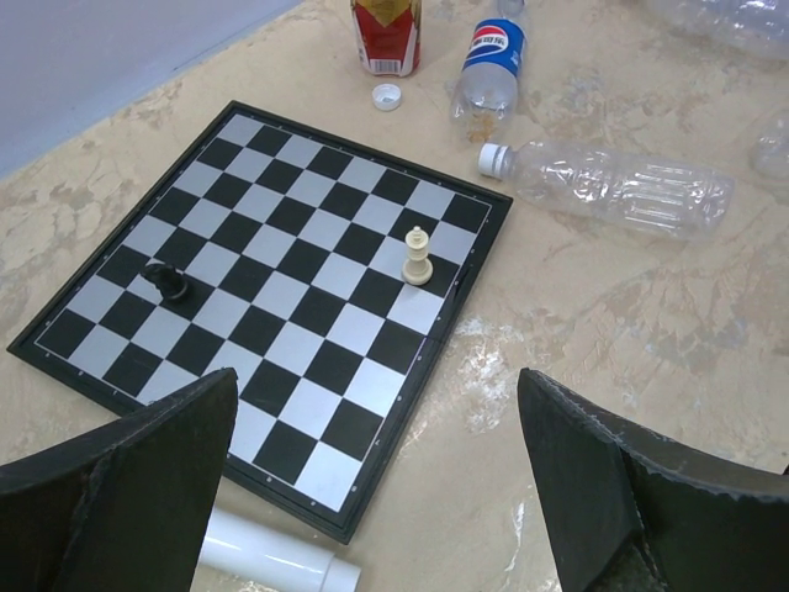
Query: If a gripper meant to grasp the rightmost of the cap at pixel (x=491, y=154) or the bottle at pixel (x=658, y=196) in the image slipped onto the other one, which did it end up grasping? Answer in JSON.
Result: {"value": "the cap"}
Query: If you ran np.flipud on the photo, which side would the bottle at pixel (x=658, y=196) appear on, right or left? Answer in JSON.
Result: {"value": "right"}
